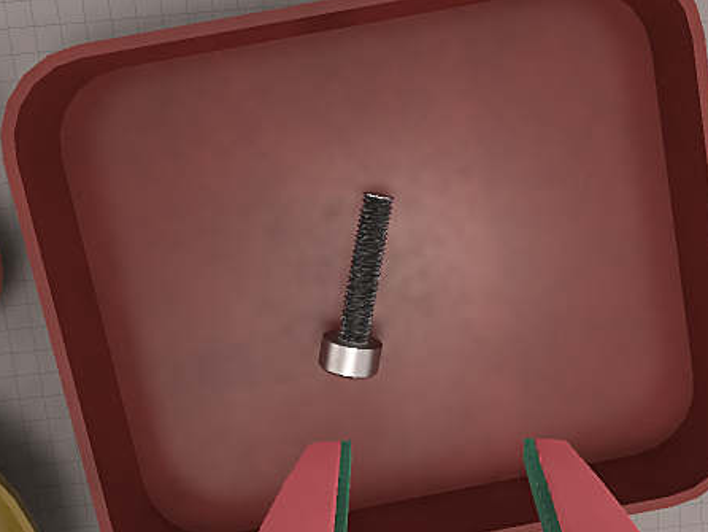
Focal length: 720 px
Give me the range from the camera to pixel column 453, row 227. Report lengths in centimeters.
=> About 27.4 centimeters.
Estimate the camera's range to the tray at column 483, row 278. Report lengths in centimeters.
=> I'd estimate 27.7 centimeters.
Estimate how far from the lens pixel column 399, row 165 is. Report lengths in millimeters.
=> About 270 millimeters from the camera.
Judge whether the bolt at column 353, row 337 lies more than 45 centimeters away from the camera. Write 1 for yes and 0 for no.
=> 0
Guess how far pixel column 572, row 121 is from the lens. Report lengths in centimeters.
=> 26.6 centimeters from the camera.
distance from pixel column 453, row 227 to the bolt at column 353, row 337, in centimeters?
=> Somewhere around 5.7 centimeters.
